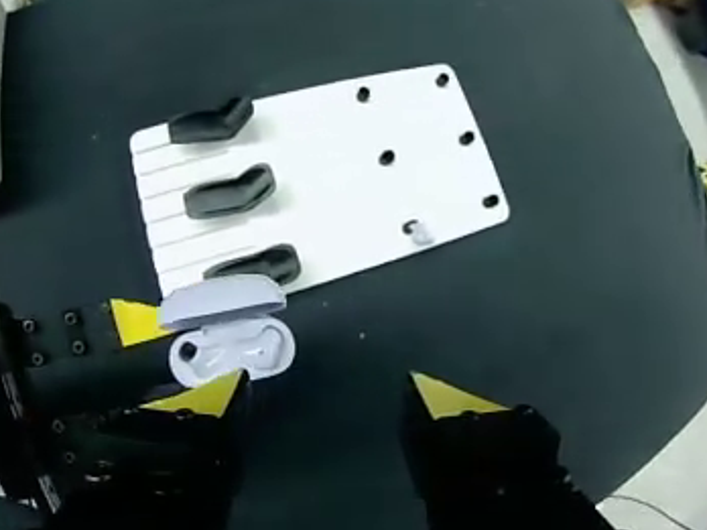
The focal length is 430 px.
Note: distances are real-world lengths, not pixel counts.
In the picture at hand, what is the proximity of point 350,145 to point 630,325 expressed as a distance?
0.36 meters

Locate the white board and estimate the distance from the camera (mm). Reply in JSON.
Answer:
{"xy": [360, 141], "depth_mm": 347}

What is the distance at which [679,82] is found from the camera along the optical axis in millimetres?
1567

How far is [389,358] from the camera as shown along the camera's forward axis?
1.127 ft

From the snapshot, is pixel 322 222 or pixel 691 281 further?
pixel 691 281

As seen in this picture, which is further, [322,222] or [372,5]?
[372,5]

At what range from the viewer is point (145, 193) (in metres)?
0.31

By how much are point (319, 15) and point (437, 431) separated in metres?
0.39

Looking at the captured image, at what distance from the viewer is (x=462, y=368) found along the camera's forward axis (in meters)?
0.36

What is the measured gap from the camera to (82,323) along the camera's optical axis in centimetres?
14.5

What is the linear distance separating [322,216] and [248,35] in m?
0.18

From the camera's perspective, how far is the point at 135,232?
310mm

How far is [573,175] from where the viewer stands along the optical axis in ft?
1.32

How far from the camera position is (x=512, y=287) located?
0.37 metres

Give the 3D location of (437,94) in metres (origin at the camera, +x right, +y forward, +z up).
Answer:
(0.079, 0.366, 0.155)

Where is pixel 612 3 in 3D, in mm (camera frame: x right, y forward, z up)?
(400, 467, 375)

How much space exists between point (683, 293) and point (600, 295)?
0.17 m

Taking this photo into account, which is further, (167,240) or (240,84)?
(240,84)

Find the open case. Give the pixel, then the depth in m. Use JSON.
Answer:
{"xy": [228, 329], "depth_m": 0.159}
